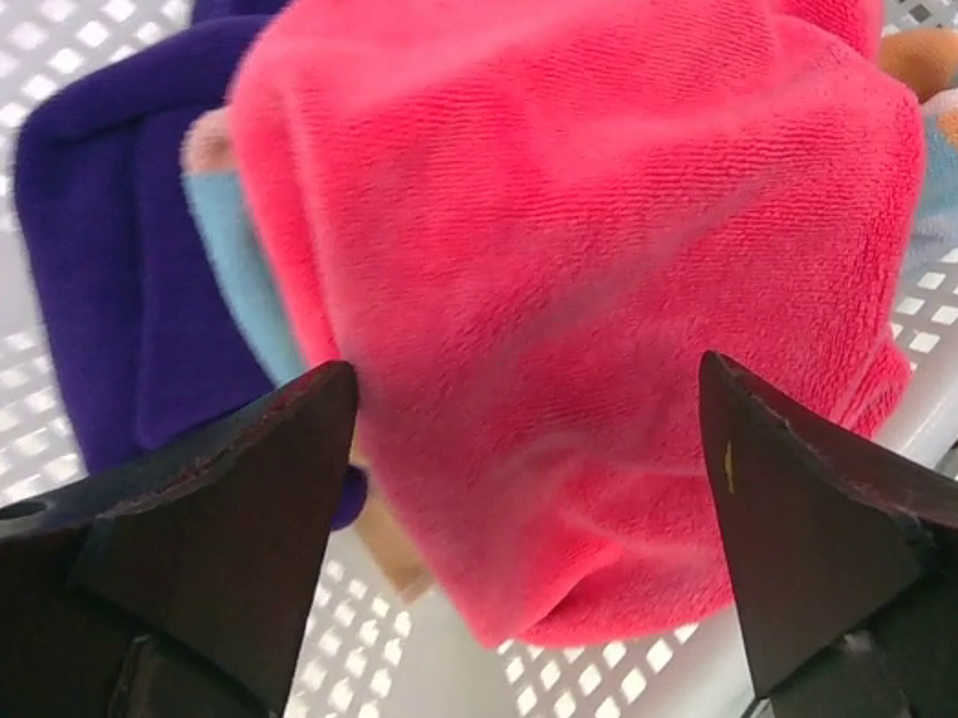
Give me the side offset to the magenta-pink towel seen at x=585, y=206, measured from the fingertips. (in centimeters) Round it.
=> 1 right
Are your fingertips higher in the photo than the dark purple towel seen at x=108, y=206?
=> no
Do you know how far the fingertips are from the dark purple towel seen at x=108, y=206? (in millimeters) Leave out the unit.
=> 108
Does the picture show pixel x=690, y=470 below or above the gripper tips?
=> below
